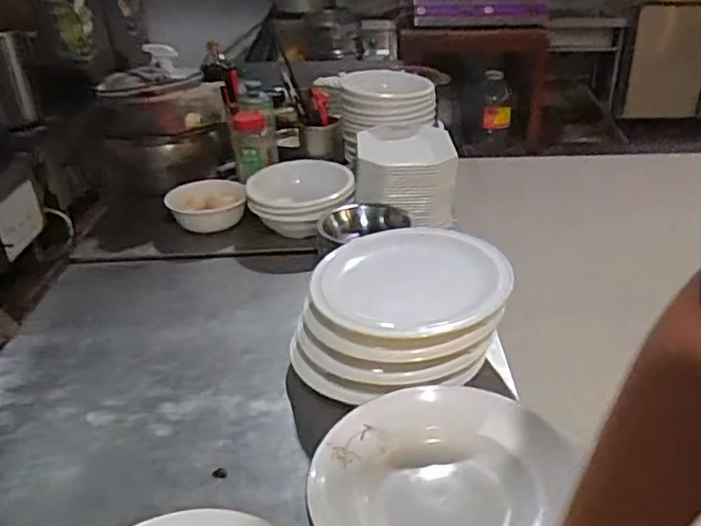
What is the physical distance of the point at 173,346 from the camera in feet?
3.549

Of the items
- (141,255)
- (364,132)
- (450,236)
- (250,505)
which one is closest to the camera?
(250,505)

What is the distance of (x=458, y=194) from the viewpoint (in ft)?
4.507

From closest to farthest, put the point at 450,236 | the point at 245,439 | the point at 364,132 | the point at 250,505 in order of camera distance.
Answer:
the point at 250,505, the point at 245,439, the point at 450,236, the point at 364,132

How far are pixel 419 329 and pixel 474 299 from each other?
0.107 metres

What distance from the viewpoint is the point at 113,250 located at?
139.4cm

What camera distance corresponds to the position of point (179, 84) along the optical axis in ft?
5.051

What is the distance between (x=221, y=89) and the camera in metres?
1.515

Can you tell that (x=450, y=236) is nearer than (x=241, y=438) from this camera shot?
No

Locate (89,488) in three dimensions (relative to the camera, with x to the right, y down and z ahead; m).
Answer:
(-0.317, 0.276, 0.811)

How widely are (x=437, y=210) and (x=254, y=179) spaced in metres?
0.386

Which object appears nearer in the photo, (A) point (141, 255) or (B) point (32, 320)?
(B) point (32, 320)

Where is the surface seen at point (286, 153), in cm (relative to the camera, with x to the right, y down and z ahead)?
(-14.5, -25.3, 150.9)

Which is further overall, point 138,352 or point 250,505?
point 138,352

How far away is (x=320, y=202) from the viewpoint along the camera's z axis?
4.318ft

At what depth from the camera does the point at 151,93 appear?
1545 millimetres

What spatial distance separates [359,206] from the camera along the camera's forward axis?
1.246 meters

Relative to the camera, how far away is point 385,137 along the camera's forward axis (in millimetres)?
1603

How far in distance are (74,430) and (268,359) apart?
28.5 centimetres

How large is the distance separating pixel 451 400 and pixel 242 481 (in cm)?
28.3

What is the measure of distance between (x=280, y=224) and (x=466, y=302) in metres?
0.599

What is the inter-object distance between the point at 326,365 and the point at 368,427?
13.9 centimetres

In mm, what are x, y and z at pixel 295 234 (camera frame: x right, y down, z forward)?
(-114, -60, 1395)
